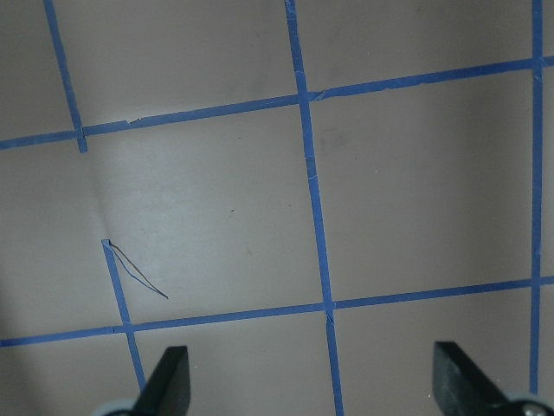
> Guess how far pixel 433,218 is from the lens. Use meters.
0.448 meters
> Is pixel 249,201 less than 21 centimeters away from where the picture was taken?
No
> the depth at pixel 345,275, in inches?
18.5 inches
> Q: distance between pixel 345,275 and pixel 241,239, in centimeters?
12.8 centimeters
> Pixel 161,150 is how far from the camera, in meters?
0.442 meters
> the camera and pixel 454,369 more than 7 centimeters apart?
Yes
